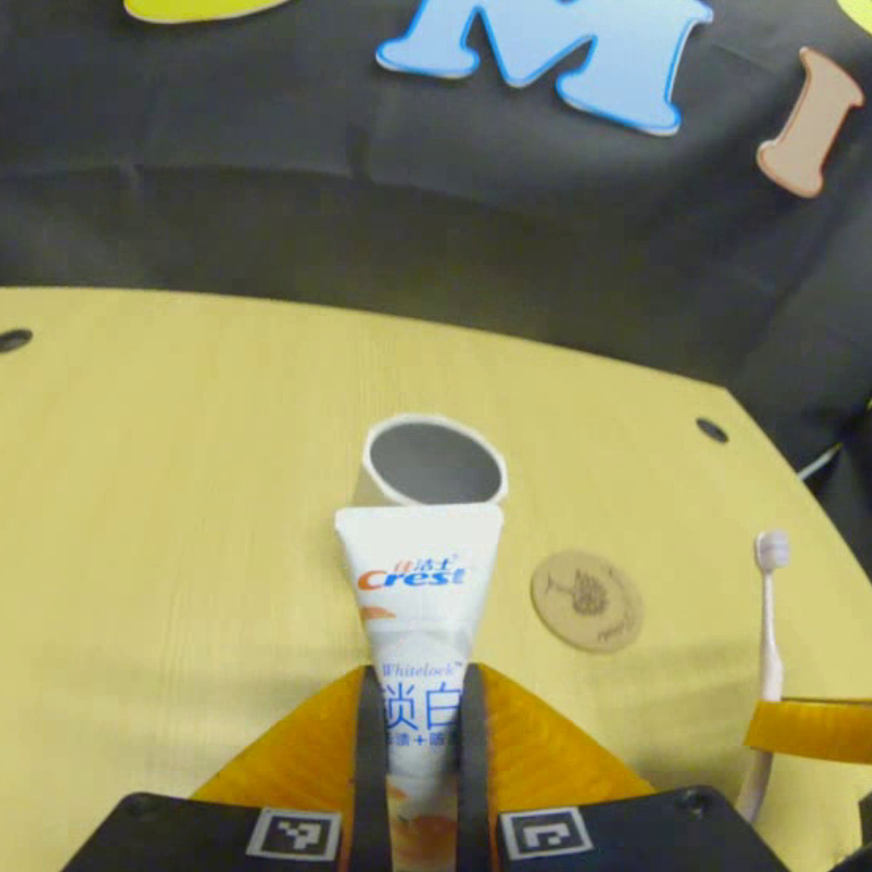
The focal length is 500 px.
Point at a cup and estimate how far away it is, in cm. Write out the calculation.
Position in the image: (430, 460)
Edges: (362, 459), (501, 459)
Size in the image = 501 − 362 = 139 px
Physical size ≈ 9.2 cm
Distance from the camera = focal length × physical size ÷ size in the image = 500 × 9.2 ÷ 139 = 33.1 cm
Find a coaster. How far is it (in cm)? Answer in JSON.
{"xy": [586, 601], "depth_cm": 36.0}
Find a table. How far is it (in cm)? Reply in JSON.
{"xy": [43, 550], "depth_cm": 27.2}
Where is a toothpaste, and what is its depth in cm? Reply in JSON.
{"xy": [419, 629], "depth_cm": 12.6}
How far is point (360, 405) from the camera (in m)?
0.476
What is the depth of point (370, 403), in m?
0.481
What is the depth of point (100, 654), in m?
0.234
